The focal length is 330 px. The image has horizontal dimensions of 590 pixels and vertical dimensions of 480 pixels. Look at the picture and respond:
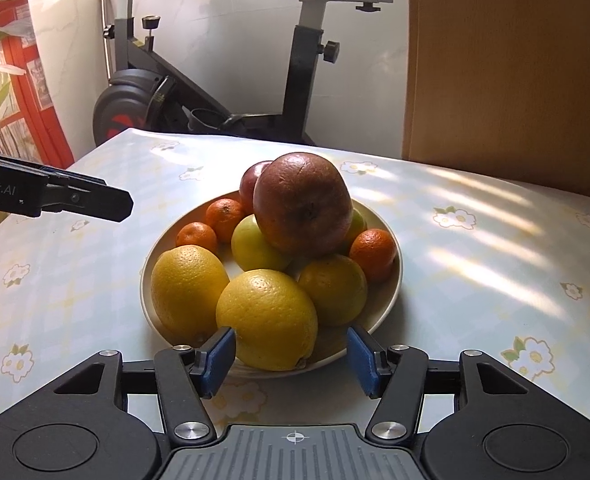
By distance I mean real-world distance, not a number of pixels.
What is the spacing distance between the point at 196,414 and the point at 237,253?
18.3 centimetres

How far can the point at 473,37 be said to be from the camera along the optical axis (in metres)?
0.305

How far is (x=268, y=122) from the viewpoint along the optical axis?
2.739 ft

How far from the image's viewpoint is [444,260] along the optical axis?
26.6 centimetres

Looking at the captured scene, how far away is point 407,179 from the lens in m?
0.373

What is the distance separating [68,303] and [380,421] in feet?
0.989

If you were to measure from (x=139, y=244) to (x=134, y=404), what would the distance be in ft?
0.567

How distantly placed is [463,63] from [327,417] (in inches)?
15.88

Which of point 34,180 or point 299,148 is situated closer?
point 34,180

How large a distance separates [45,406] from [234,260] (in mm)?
206

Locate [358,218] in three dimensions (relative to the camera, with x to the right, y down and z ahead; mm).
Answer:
(48, -16, 251)

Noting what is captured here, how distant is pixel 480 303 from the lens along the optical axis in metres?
0.228

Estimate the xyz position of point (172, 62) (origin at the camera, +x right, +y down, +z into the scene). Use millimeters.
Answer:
(-470, -693, 1109)

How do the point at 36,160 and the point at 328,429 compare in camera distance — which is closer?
the point at 328,429

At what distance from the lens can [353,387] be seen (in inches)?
7.49

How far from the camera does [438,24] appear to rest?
31.4cm

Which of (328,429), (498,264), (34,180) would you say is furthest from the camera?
(498,264)

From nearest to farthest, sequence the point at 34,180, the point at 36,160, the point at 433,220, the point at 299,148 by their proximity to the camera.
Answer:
the point at 34,180, the point at 433,220, the point at 299,148, the point at 36,160

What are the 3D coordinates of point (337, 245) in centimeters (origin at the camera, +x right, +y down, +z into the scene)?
(2.7, 0.3, 20.9)

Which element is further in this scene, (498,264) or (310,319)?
(498,264)

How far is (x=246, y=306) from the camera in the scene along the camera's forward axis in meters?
0.170

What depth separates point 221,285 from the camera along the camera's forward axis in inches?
8.03

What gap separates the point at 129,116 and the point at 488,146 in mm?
1021
